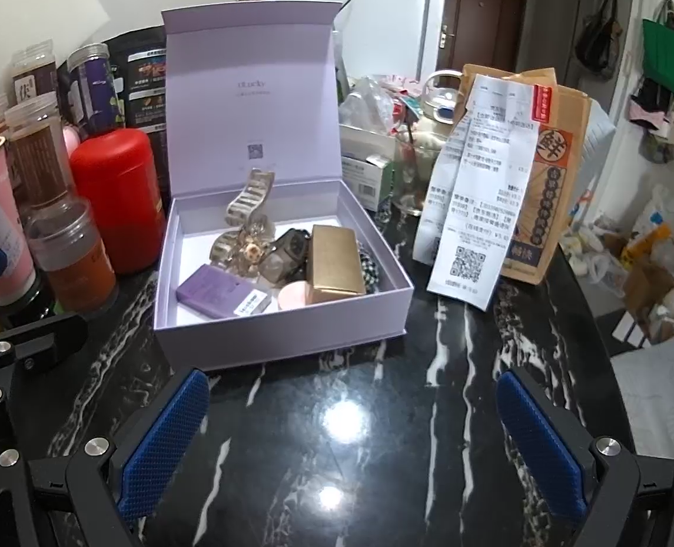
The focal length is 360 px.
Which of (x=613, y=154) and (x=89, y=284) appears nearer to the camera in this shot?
(x=89, y=284)

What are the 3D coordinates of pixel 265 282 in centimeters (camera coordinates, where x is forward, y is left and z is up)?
(38.7, 7.8, -0.9)

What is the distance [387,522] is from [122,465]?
0.689ft

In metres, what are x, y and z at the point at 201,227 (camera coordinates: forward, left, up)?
(0.449, 0.178, 0.059)

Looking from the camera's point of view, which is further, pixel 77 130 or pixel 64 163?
pixel 77 130

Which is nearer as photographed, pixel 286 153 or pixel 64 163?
pixel 64 163

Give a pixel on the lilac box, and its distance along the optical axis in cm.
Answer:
[278, 333], 29.3 cm

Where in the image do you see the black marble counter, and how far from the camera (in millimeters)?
[361,449], 253 millimeters

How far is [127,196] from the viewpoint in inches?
13.20

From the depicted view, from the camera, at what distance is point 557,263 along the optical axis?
1.471 ft

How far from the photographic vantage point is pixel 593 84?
1618mm

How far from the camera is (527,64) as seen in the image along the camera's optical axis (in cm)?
286.3

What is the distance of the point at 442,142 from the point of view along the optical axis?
514 millimetres

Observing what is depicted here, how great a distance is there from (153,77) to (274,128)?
0.601ft

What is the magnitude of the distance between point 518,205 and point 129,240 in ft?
1.39

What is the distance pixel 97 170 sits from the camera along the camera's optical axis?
0.30m

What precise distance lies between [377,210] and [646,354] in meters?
0.72

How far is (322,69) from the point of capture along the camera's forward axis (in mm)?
424

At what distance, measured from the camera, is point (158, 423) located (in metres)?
0.08
